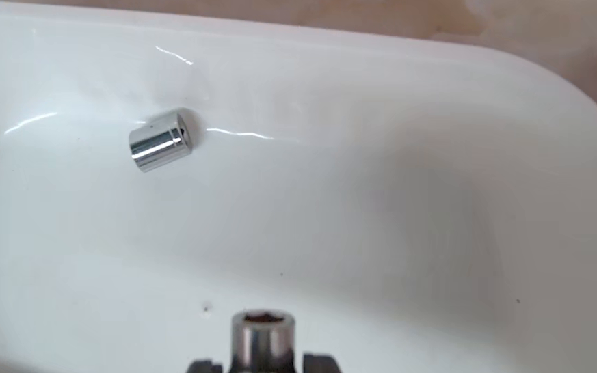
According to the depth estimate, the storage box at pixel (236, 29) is 130 mm from the camera.
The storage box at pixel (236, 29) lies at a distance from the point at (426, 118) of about 69 mm.
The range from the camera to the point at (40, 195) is 187 mm.
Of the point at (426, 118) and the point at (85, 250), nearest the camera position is the point at (426, 118).
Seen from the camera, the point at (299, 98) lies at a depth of 162 mm.
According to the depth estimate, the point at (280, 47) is 133 mm from the camera.
